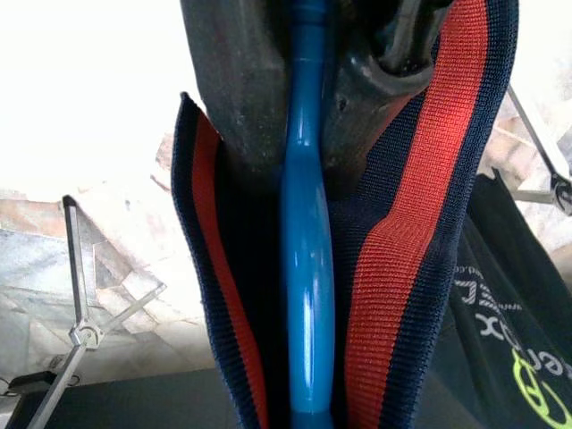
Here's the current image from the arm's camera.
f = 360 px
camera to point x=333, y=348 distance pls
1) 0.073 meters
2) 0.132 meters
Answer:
1
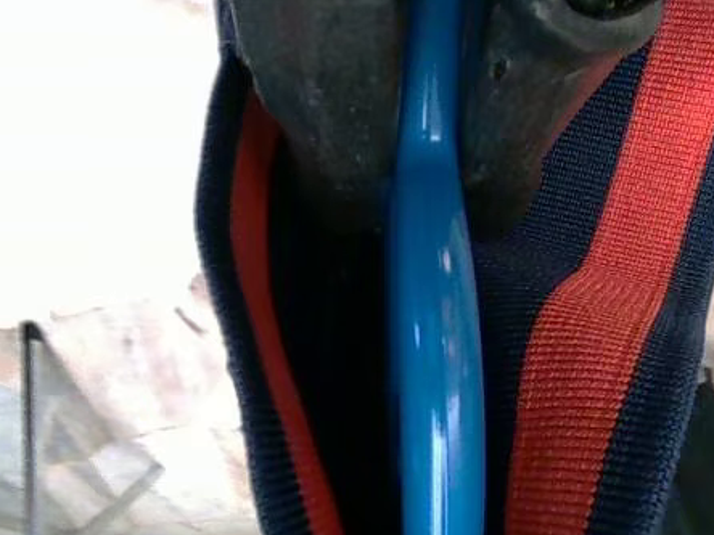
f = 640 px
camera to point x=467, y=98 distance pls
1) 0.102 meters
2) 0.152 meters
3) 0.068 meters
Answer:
3
